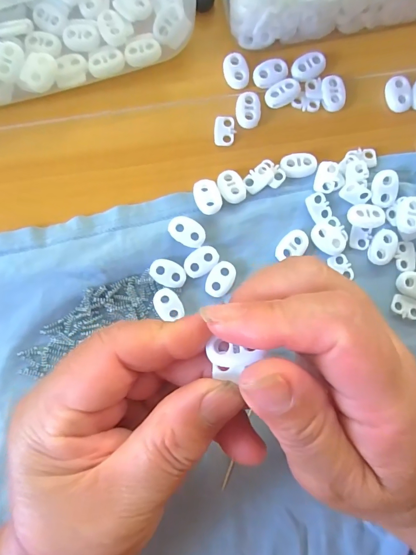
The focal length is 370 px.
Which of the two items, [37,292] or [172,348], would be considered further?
[37,292]

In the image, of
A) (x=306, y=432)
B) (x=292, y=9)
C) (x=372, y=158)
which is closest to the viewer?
(x=306, y=432)

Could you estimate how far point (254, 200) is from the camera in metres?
0.23

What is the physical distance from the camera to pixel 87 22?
0.22 m

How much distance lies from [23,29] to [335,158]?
0.20 meters

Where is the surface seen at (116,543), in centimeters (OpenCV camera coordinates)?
(-3.0, 8.7, 12.0)

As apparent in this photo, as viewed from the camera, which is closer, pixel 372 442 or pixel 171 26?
pixel 372 442

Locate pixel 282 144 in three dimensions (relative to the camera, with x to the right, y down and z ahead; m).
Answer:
(0.047, -0.083, 0.230)

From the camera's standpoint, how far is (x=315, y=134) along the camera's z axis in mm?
232

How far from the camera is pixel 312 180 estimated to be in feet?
0.74

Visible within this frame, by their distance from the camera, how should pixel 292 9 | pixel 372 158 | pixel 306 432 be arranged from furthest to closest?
1. pixel 372 158
2. pixel 292 9
3. pixel 306 432

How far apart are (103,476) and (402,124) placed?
251mm

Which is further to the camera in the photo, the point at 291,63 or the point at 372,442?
the point at 291,63

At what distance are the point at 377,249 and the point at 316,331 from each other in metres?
0.14

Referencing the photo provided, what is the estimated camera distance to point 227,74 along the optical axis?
0.23 meters

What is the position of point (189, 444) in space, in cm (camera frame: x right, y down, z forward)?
(-0.6, 5.5, 12.0)

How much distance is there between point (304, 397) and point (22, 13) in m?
0.27

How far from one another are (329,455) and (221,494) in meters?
0.12

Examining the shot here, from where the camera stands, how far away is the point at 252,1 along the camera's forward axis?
193 mm

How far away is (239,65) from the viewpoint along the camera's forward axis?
0.751ft

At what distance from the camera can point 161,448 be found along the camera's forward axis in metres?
0.12

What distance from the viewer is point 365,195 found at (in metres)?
0.22

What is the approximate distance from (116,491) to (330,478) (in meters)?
0.07
